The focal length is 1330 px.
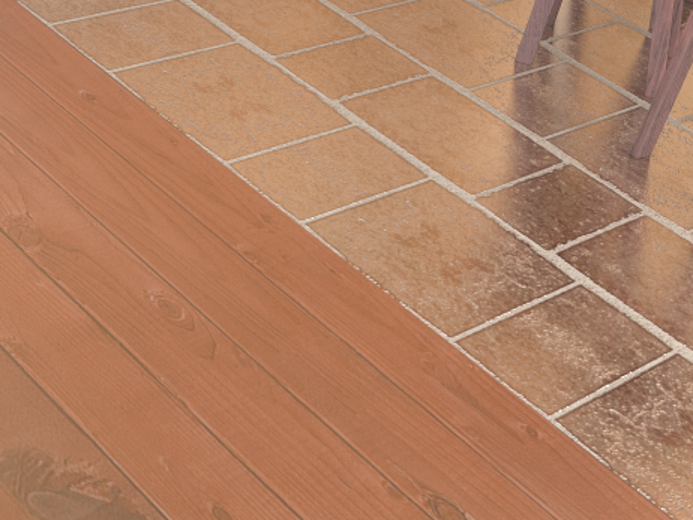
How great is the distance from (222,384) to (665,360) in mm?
959

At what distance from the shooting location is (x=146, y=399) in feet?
8.50

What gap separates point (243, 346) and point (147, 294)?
0.26m

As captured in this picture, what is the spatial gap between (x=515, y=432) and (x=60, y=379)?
0.89m

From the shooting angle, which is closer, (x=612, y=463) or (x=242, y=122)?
(x=612, y=463)

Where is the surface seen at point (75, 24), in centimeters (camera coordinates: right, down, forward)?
(-74, -64, 384)

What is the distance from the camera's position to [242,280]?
294 centimetres

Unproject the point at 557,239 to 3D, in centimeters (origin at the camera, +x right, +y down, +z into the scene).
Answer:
(51, -5, 321)

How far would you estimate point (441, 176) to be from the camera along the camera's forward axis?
3389mm

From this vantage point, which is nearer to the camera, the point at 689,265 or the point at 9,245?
the point at 9,245

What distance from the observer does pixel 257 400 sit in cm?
262

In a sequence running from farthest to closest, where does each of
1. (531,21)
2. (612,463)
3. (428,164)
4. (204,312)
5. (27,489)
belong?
(531,21)
(428,164)
(204,312)
(612,463)
(27,489)

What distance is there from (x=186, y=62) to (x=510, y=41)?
100 centimetres

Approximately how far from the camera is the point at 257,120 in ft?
11.5

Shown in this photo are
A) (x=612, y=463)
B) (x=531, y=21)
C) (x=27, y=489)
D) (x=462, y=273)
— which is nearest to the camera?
(x=27, y=489)

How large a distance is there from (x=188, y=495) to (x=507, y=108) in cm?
174

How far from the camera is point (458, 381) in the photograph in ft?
8.93

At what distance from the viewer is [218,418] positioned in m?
2.56

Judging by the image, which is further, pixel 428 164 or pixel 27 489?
pixel 428 164

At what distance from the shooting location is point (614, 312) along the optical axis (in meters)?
2.98

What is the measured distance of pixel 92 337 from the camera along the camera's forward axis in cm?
273

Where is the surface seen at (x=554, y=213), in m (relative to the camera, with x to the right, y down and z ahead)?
(0.52, -0.12, 3.30)

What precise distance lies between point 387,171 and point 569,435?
1.01 m
